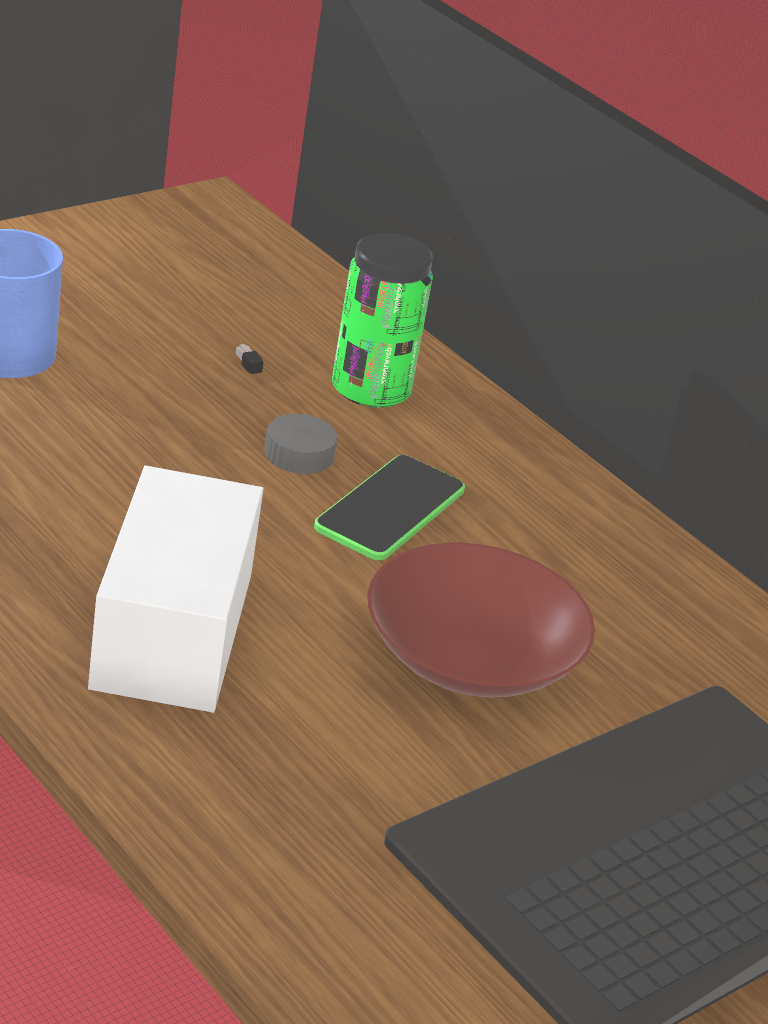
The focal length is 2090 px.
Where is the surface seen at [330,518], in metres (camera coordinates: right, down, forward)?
(-0.043, 0.005, 1.694)

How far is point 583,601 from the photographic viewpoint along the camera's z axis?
1.592 m

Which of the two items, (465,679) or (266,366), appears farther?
(266,366)

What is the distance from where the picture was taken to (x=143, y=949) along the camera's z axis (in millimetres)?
2192

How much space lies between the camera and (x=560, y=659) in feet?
5.151

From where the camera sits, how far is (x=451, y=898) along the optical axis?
4.458ft

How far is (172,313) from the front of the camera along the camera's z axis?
76.33 inches

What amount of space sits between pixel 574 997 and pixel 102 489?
61.2cm

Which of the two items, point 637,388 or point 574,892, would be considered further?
point 637,388

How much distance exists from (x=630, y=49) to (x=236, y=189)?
248.8 centimetres

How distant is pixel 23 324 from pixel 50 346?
0.045m

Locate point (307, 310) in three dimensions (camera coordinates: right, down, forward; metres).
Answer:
(-0.072, -0.191, 1.981)

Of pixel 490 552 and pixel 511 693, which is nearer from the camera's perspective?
pixel 511 693

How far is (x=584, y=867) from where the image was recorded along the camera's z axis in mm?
1399

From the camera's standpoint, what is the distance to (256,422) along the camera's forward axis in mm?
1809

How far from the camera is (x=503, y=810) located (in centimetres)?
143.5

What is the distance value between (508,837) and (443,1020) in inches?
6.41
